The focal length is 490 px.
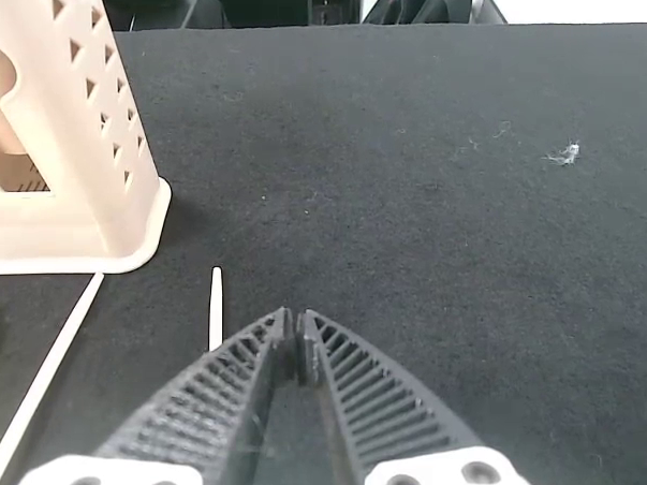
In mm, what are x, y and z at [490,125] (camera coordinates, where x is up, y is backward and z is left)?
(72, -297, -102)

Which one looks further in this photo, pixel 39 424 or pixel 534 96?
pixel 534 96

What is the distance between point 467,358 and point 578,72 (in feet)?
0.764

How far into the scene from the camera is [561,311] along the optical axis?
0.220 m

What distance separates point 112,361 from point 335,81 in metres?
0.219

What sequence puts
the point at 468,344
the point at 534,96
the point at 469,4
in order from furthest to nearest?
the point at 469,4, the point at 534,96, the point at 468,344

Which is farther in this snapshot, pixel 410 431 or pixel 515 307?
pixel 515 307

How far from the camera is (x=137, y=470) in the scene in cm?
7.8

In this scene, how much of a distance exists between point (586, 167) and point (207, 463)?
264 mm

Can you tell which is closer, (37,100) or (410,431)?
(410,431)

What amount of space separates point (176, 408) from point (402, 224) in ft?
0.578

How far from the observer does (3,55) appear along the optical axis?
0.531ft

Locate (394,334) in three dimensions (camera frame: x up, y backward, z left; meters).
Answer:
(-0.041, -0.217, -0.031)

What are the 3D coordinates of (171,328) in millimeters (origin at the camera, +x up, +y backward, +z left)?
(-39, -222, 69)

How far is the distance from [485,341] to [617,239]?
92mm

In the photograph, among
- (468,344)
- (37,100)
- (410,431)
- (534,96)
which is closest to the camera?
(410,431)

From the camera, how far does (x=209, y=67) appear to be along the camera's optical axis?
0.340 m

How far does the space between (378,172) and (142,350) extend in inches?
6.01

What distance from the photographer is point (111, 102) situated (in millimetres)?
204

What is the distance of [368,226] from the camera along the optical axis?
0.252m

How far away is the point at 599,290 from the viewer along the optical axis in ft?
0.742

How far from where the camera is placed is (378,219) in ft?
0.836

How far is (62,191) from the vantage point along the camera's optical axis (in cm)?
20.1
